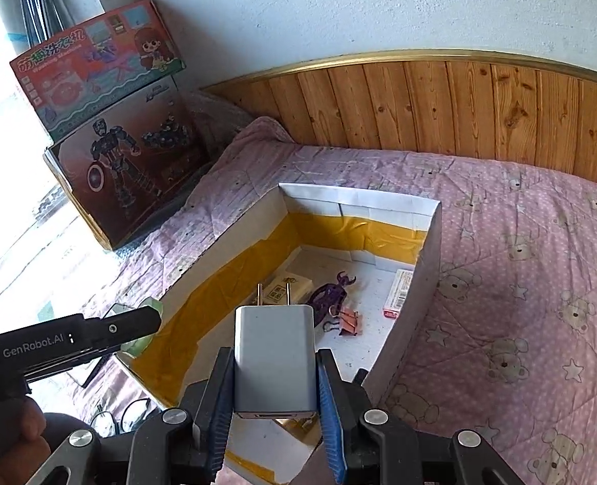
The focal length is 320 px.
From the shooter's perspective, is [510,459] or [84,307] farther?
[84,307]

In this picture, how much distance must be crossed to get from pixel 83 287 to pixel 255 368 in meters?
0.740

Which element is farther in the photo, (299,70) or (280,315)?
(299,70)

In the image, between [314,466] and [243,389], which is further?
[314,466]

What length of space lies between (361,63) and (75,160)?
2.275ft

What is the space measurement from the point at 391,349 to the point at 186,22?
0.995m

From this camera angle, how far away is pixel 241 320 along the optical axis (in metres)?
0.117

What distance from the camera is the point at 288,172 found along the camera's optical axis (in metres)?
0.743

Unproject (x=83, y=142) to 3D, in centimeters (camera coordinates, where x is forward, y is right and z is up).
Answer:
(61.6, -51.8, 26.3)

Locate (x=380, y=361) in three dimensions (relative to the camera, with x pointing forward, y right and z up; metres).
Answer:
(0.198, 0.057, -0.079)

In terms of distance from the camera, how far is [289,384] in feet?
0.340

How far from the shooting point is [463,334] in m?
0.311

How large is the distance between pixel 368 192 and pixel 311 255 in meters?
0.158

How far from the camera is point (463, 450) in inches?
2.40

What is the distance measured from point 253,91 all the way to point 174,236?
1.523 ft

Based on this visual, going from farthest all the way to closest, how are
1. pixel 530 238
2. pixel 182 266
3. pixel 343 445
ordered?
pixel 182 266
pixel 530 238
pixel 343 445

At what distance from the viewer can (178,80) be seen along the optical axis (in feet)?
2.814

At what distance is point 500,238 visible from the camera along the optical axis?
15.73 inches

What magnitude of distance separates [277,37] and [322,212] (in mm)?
533

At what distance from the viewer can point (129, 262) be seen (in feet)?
2.095

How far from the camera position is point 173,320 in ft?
1.057

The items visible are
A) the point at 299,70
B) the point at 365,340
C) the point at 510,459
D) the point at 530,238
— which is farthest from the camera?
the point at 299,70

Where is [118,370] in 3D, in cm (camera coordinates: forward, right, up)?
(39.8, -27.7, -19.2)
